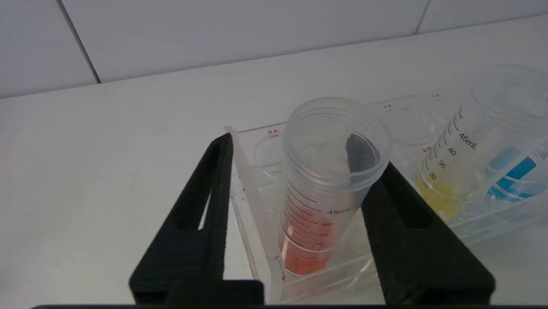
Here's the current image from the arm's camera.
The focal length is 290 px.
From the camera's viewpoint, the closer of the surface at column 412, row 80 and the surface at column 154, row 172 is the surface at column 154, row 172.
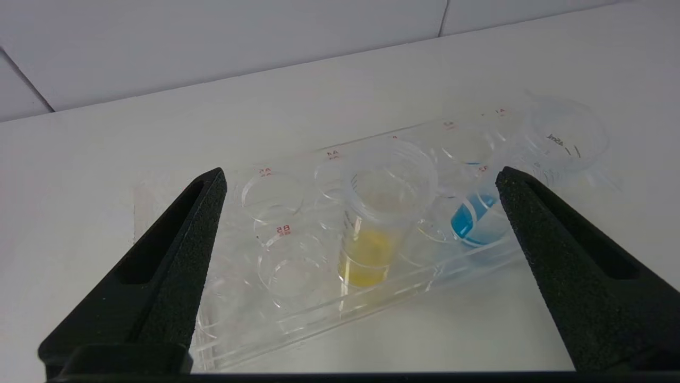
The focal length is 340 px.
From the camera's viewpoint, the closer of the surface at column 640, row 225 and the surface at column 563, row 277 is the surface at column 563, row 277.
